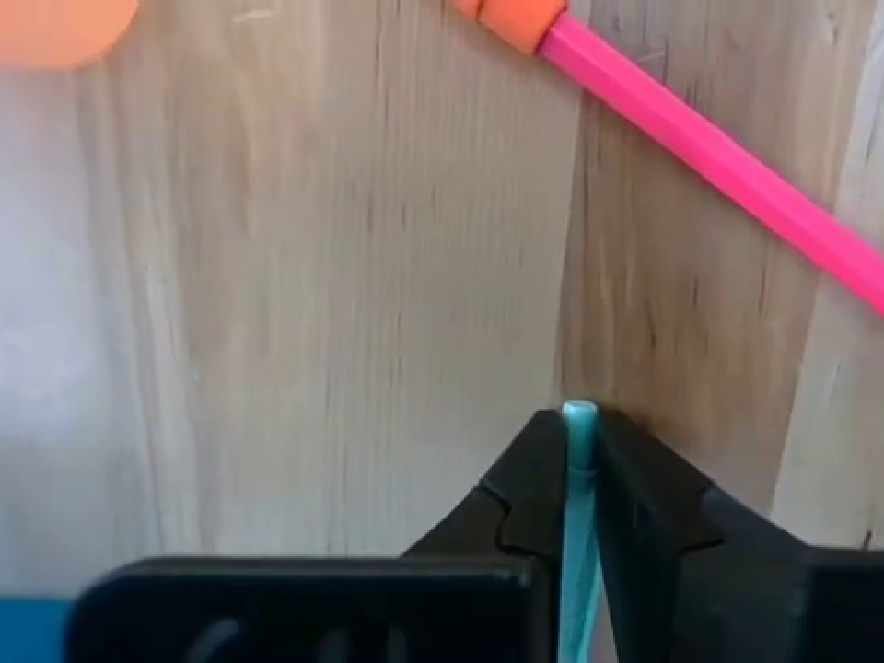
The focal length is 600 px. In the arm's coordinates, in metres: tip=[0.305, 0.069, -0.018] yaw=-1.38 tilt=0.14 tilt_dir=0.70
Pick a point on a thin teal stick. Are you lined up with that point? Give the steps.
Thin teal stick: at (579, 535)
Where the gripper would land: (584, 440)
Gap right in the image ≈ -0.001 m
Gap up in the image ≈ -0.015 m
Image right, in the arm's axes = (cos(yaw), sin(yaw)) = (cos(-1.38), sin(-1.38)) = (0.190, -0.982)
Image up, in the arm's axes = (-sin(yaw), cos(yaw)) = (0.982, 0.190)
Move = gap right · image right + gap up · image up = -0.001 · (0.190, -0.982) + (-0.015) · (0.982, 0.190) = (-0.015, -0.002) m
New position = tip + move = (0.305, 0.069) + (-0.015, -0.002) = (0.290, 0.067) m
Distance to move = √((-0.015)² + (-0.002)²) = 0.015 m
Lined up (within 0.02 m)? 0.015 < 0.02, so yes
